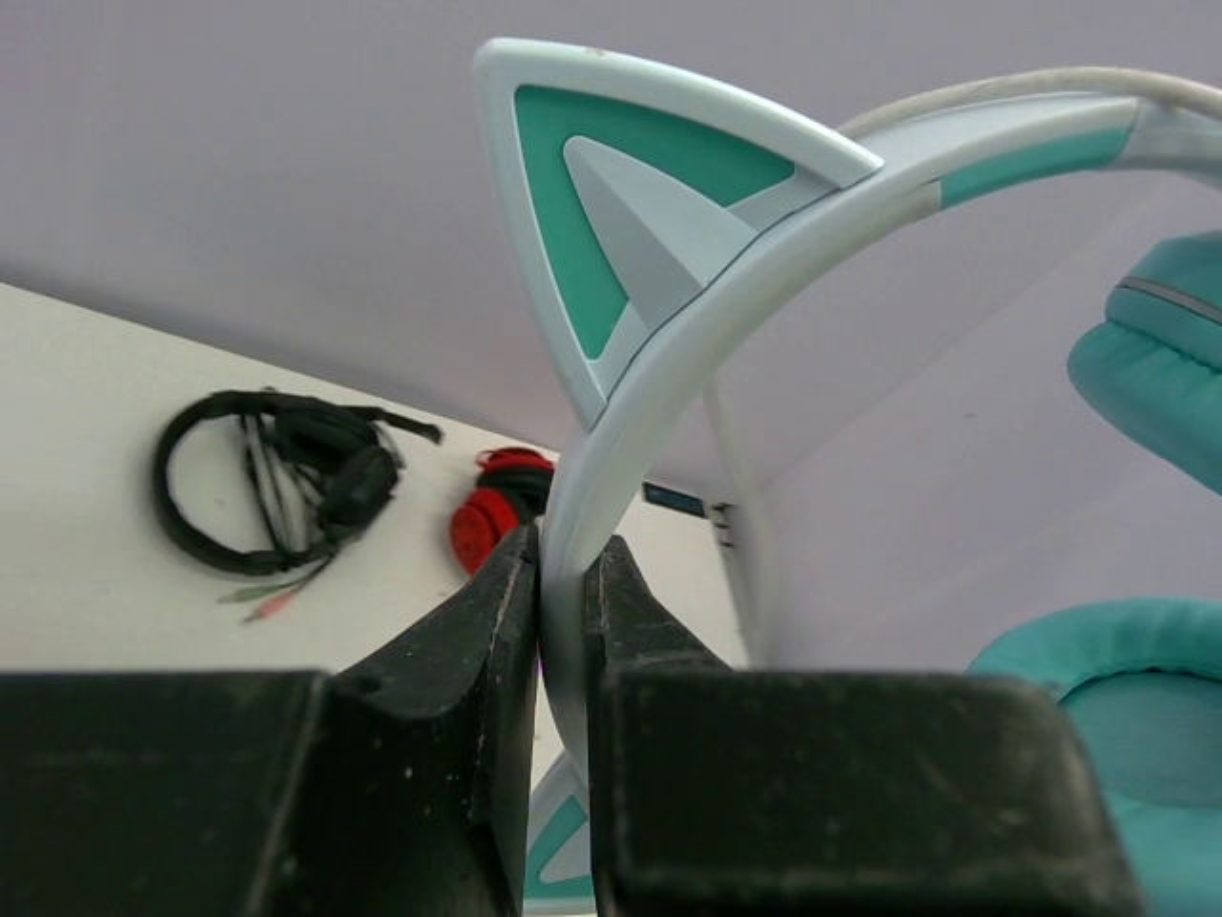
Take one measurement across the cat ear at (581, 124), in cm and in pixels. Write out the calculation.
Real size ≈ 4.2 cm
Edge pixels: (505, 40), (717, 275)
Size in pixels = √((717 − 505)² + (275 − 40)²) = 316 px
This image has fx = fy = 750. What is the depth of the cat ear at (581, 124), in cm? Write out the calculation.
Depth = focal length × real size / size in pixels = 750 × 4.2 / 316 = 10.0 cm
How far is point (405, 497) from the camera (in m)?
0.73
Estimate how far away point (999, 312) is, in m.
0.81
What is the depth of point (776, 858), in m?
0.03
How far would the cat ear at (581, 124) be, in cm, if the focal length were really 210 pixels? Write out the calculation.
Depth = focal length × real size / size in pixels = 210 × 4.2 / 316 = 2.8 cm
